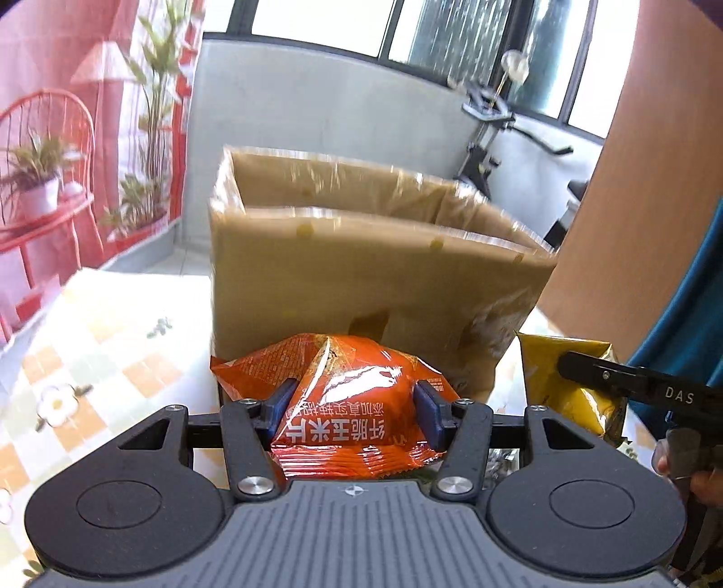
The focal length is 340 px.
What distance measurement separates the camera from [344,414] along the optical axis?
118 mm

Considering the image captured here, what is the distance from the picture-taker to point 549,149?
3.724 feet

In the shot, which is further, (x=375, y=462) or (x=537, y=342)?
(x=537, y=342)

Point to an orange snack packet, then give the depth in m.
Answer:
(348,407), 0.120 m

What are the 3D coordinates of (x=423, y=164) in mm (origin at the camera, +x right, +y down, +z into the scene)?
(331, -717, 1629)

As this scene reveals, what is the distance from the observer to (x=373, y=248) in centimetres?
20.2

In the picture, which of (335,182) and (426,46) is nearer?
(335,182)

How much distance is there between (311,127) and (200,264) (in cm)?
78.1

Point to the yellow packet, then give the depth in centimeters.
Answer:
(570, 388), 19.1 centimeters

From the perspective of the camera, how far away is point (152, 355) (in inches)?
12.85

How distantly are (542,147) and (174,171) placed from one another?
4.934 feet

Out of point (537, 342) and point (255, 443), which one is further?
point (537, 342)

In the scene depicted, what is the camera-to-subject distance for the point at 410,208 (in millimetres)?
428

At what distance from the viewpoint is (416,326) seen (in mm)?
259

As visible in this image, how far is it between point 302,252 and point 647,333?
63.2cm

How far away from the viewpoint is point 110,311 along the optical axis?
0.357 metres

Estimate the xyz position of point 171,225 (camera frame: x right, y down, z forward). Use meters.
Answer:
(-0.781, -0.323, 1.234)

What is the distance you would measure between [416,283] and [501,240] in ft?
0.607

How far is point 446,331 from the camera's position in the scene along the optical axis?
276 mm

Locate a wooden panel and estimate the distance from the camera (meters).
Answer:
(632, 225), 0.473 meters

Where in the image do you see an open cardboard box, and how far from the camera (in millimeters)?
[362, 280], 216 millimeters
